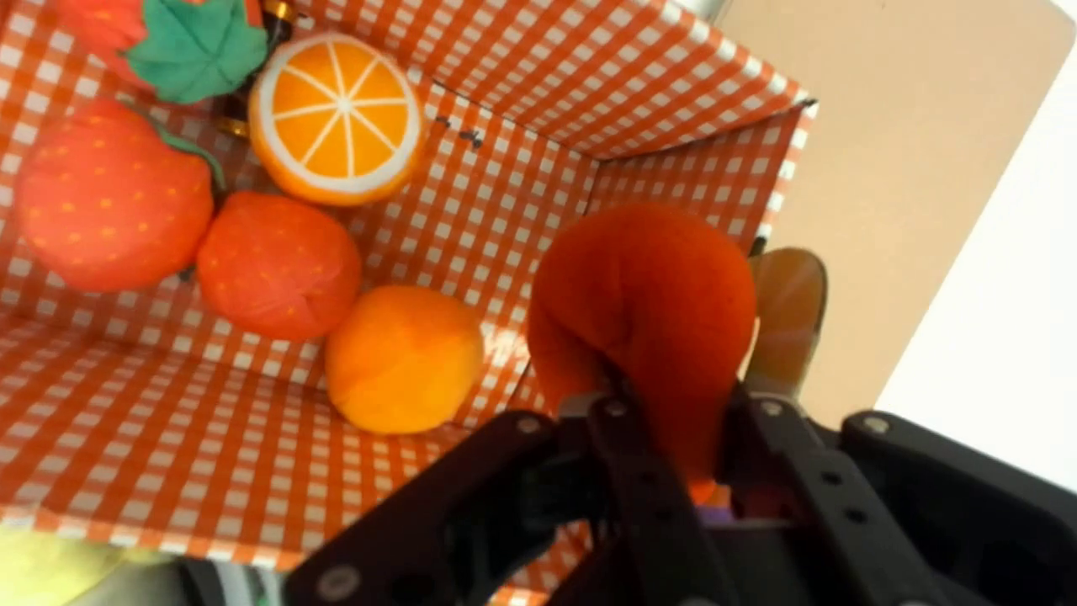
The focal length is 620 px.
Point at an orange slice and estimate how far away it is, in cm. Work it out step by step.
Pixel: (336, 119)
Opposite edges: (291, 193), (381, 53)
Span in pixels = √((381 − 291)² + (193 − 53)²) = 166 px
True span ≈ 5.7 cm
Distance from the camera = focal length × true span / span in pixels = 620 × 5.7 / 166 = 21.3 cm
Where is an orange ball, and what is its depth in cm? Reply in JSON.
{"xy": [404, 358], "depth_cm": 22.1}
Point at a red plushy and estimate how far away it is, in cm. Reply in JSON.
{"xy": [648, 289], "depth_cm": 13.6}
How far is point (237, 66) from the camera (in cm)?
20.9
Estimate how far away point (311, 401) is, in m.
0.237
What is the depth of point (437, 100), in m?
0.250
